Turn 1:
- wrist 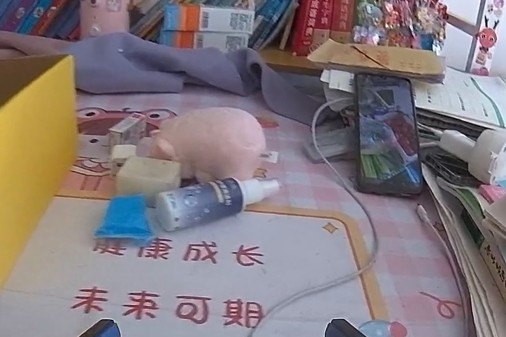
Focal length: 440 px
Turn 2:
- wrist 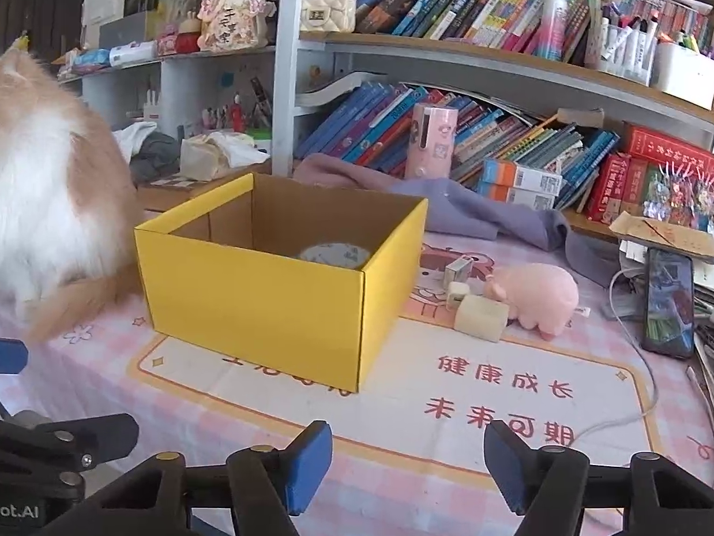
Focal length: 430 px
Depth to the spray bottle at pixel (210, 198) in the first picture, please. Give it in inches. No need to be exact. 15
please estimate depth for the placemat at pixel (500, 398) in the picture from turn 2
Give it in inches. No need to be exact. 15
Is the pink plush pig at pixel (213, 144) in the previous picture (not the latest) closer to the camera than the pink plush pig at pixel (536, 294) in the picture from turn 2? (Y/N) Y.
